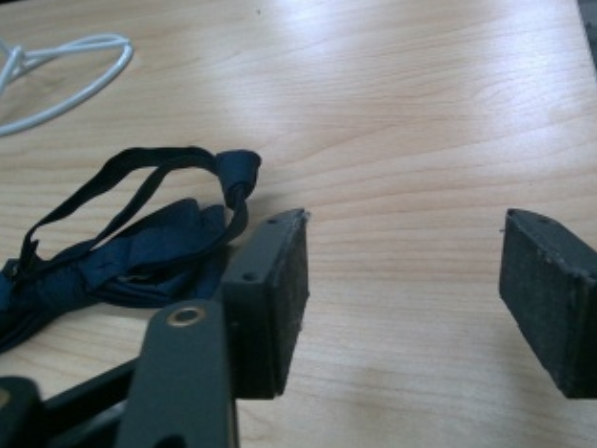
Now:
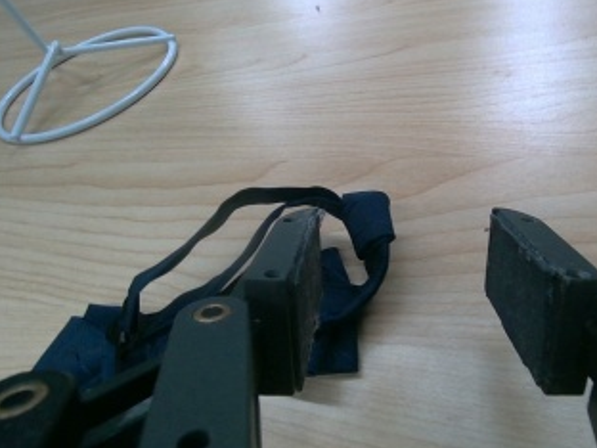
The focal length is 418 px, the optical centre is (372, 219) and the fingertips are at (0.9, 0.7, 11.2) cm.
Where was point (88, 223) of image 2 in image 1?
[26, 198]
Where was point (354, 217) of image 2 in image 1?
[221, 169]
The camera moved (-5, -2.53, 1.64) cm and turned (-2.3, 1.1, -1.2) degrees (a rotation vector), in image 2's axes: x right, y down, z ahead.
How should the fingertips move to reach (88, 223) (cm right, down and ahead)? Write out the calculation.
Match in image 1: (26, 198)
Lens distortion: small
Corrected for the turn = (26, 198) rotated by (2.3, -1.1, 1.2) degrees = (12, 173)
Disparity in x = 12 - 88 = -76 px
Pixels from centre = 12 - 372 = -360 px
Depth = (focal length * move right - pixels from centre * move ahead) / disparity = (418 * (-5) - (-360) * 1.64) / (-76) = (-2090 - (-590.4)) / (-76) = -1499.6 / (-76) = 19.7 cm
Right of the camera = (x - centre x) * depth / focal length = (88 - 372) * 19.7 / 418 = -13.4 cm
Down from the camera = (y - centre y) * depth / focal length = (223 - 219) * 19.7 / 418 = 0.2 cm
Offset = (right, down, depth) - fingertips = (-13.4, 0.2, 19.7) - (0.9, 0.7, 11.2) = (-14.3, -0.5, 8.5) cm
Would the fingertips close on that exact spot? no
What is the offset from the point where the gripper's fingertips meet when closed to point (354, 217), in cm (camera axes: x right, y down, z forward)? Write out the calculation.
Match in image 1: (221, 169)
Lens distortion: small
Corrected for the turn = (221, 169) rotated by (2.3, -1.1, 1.2) degrees = (212, 148)
Disparity in x = 212 - 354 = -142 px
Pixels from centre = 212 - 372 = -160 px
Depth = (focal length * move right - pixels from centre * move ahead) / disparity = (418 * (-5) - (-160) * 1.64) / (-142) = (-2090 - (-262.4)) / (-142) = -1827.6 / (-142) = 12.9 cm
Right of the camera = (x - centre x) * depth / focal length = (354 - 372) * 12.9 / 418 = -0.6 cm
Down from the camera = (y - centre y) * depth / focal length = (217 - 219) * 12.9 / 418 = -0.1 cm
Offset = (right, down, depth) - fingertips = (-0.6, -0.1, 12.9) - (0.9, 0.7, 11.2) = (-1.5, -0.8, 1.7) cm
Would the fingertips close on that exact spot? no
